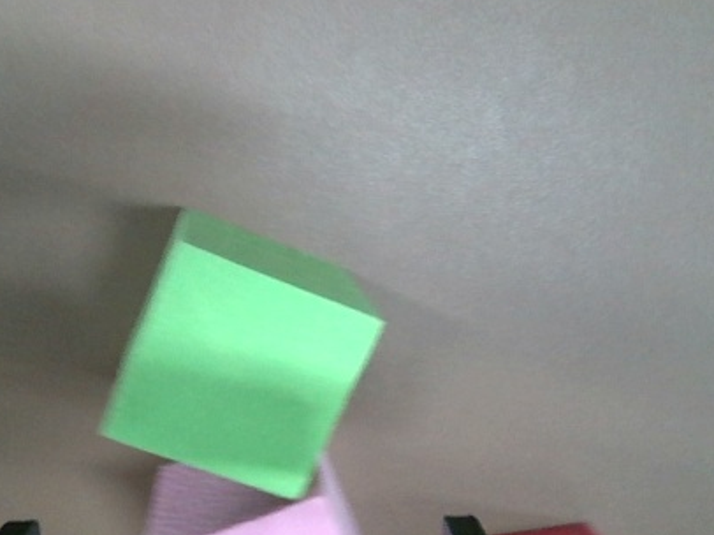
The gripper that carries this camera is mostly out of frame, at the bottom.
- Hey, is the hand aimed at the green block at x=255, y=337 to within about 0.02 m? Write 1 for yes and 0 for no.
- 0
- How far ahead of the fingertips, in the direction they point, is the green block at x=255, y=337?
- roughly 0.028 m
